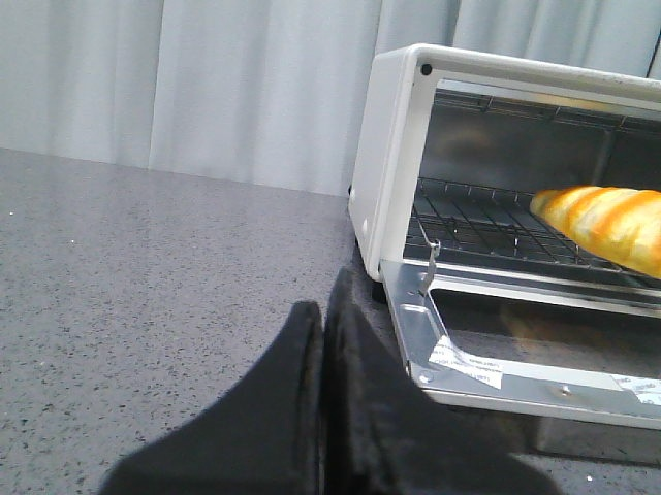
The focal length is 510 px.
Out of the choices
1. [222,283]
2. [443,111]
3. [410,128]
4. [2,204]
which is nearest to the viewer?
[410,128]

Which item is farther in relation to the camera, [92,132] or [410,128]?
[92,132]

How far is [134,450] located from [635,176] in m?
0.567

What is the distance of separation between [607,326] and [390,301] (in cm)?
22.9

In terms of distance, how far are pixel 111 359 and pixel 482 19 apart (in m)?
0.630

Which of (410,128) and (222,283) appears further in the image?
(222,283)

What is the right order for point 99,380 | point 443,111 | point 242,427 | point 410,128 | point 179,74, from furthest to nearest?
point 179,74, point 443,111, point 410,128, point 99,380, point 242,427

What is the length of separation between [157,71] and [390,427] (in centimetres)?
74.5

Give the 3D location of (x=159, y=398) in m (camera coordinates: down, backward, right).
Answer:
(0.091, -0.266, -0.090)

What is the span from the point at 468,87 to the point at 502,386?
208 mm

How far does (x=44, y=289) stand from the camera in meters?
0.362

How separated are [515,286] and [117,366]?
28.4cm

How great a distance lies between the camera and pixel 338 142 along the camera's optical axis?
2.518 ft

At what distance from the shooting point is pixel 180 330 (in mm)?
333

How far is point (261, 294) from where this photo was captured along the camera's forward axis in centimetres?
40.5

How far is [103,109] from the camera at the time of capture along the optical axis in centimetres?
74.0

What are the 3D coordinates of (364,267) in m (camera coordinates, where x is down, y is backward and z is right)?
(0.043, -0.499, 0.032)

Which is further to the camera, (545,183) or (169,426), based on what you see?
(545,183)

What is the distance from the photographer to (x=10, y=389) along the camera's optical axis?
256mm

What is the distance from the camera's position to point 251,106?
2.447ft

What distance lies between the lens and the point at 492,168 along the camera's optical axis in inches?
24.59

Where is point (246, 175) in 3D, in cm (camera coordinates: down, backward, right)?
(-7.5, -78.0, -13.1)

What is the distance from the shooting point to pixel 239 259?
472mm
